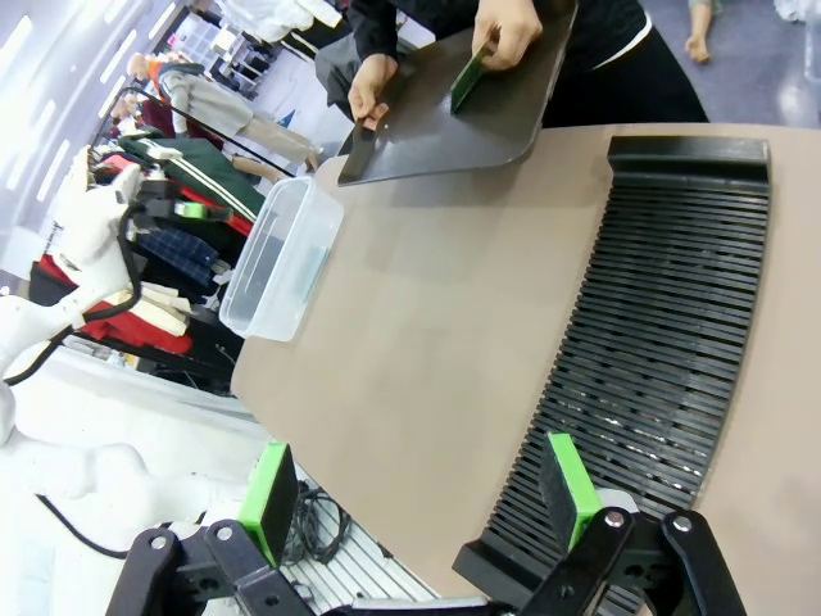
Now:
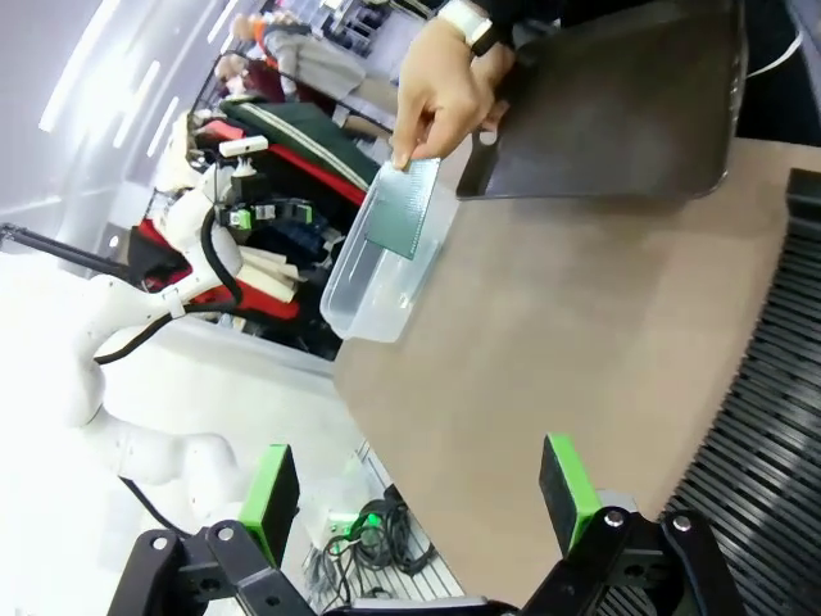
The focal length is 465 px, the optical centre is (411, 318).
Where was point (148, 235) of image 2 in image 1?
[48, 271]
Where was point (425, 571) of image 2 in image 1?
[339, 557]
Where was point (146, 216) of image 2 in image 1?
[46, 253]
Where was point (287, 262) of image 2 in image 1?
[179, 295]
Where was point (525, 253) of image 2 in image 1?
[402, 244]
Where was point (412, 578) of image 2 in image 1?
[327, 566]
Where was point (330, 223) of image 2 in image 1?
[220, 256]
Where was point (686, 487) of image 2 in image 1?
[554, 390]
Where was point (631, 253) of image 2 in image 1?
[490, 227]
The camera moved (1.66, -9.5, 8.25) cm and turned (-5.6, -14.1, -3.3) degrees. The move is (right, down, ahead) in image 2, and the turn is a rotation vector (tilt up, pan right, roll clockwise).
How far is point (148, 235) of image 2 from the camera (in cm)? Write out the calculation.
In image 1: (48, 271)
Lens distortion: too large to triangulate
Depth by eye: about 176.2 cm
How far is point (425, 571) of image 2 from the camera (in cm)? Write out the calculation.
In image 1: (339, 557)
Lens distortion: too large to triangulate
Depth by eye: about 76.5 cm
